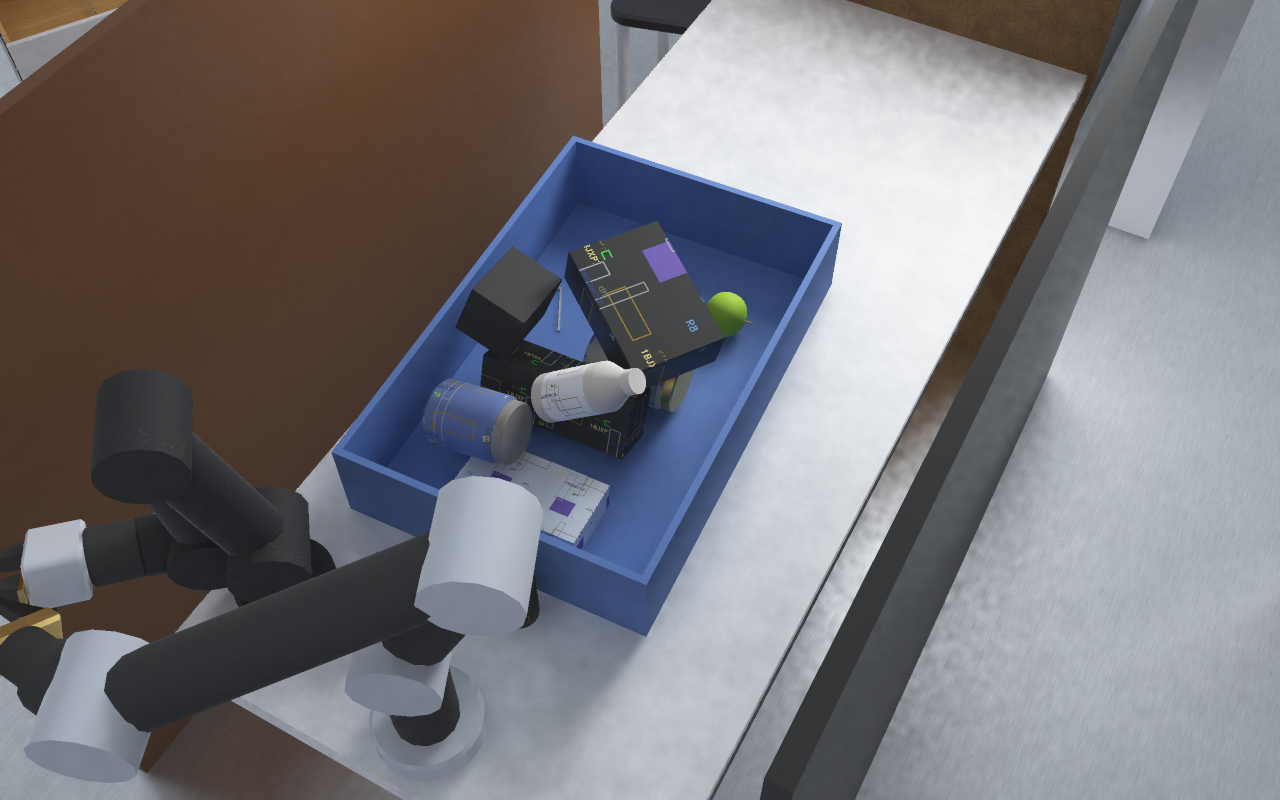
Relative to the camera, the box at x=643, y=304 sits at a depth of 1.54 meters.
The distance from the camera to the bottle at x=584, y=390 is 1.45 meters.
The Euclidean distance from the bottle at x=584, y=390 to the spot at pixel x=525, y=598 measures 0.44 meters.
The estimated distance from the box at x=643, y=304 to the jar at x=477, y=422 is 0.25 meters.
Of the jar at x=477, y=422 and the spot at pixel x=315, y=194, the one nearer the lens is the jar at x=477, y=422.
